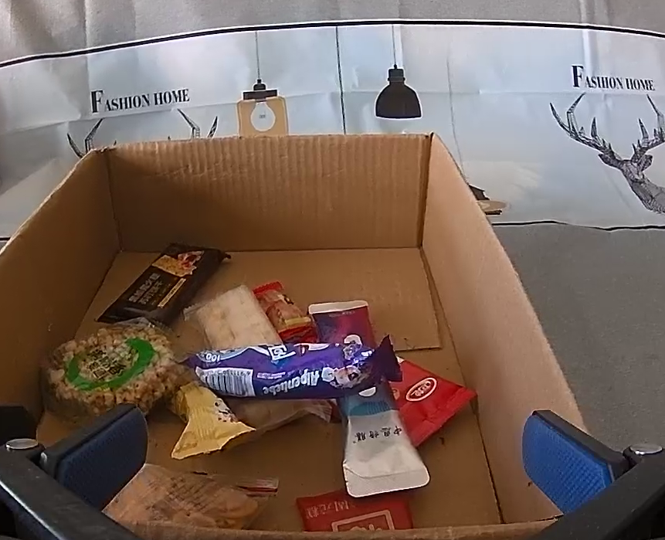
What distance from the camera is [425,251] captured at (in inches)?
18.51

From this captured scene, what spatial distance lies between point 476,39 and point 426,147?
1.038 feet

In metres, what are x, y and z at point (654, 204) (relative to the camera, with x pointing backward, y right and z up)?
(-0.598, 0.376, 0.078)

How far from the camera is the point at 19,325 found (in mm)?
314

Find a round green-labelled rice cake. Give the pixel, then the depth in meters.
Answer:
(110,372), 0.317 meters

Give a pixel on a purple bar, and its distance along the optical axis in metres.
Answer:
(291,371), 0.287 metres

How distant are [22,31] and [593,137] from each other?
2.437 ft

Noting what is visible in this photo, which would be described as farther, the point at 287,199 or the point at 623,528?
the point at 287,199

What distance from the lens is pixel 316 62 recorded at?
26.20 inches

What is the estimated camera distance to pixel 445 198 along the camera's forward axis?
39.5 centimetres

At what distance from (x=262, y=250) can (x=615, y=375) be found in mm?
299

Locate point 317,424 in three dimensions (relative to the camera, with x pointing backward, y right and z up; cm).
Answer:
(-31.4, -0.9, -8.6)

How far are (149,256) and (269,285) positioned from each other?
127 mm

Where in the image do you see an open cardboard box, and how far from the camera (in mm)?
(495, 256), 285 mm

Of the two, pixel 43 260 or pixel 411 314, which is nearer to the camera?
pixel 43 260

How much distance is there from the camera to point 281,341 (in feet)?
1.13

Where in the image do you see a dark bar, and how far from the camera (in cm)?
[164, 283], 41.4 cm

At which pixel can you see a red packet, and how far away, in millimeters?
(430, 392), 318 millimeters

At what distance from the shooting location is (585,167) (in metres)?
0.66

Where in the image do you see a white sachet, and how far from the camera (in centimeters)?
(380, 446), 27.8 centimeters

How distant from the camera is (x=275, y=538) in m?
0.16

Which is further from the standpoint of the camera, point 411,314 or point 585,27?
point 585,27

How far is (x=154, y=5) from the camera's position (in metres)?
0.64
